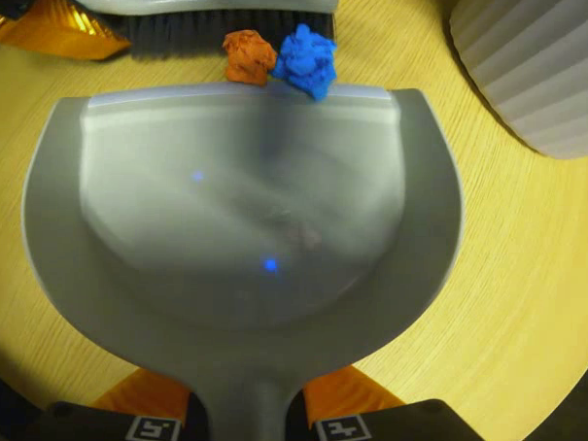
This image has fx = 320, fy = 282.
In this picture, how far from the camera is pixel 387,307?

Roughly 13.3 cm from the viewpoint.

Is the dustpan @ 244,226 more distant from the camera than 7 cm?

Yes

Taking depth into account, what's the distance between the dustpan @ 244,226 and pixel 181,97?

The distance is about 8.4 cm.

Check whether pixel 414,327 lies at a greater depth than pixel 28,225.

Yes

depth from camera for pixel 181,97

Estimated at 14.2 cm.

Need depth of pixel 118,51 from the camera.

Approximately 15.7 cm.

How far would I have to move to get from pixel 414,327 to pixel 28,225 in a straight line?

It comes to 20.8 cm.

